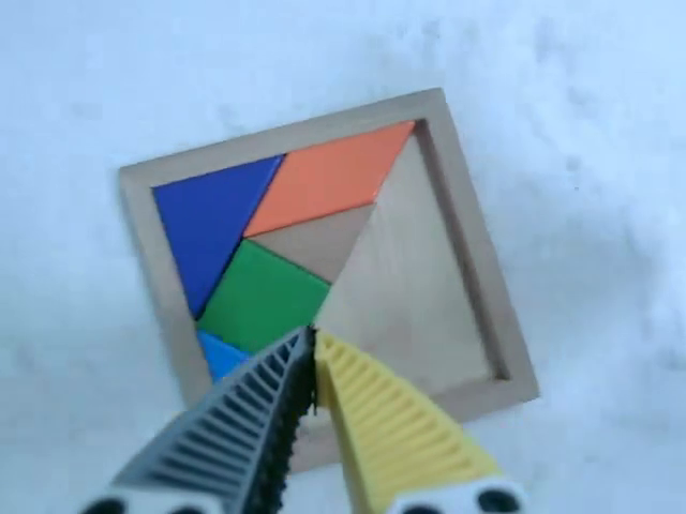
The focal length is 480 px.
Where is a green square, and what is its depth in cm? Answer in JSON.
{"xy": [265, 303], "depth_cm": 17.2}
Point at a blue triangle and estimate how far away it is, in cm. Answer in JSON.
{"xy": [206, 218], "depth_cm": 17.1}
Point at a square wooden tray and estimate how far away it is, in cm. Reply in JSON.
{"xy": [473, 248], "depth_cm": 18.4}
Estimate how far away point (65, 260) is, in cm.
17.6
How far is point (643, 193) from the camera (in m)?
0.192
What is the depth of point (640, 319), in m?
0.191
